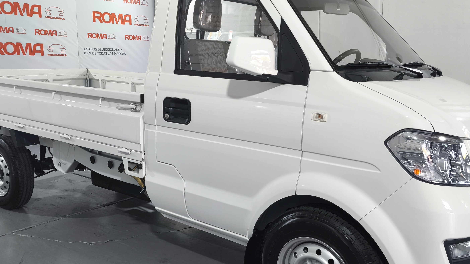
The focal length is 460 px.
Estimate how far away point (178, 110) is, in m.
2.433
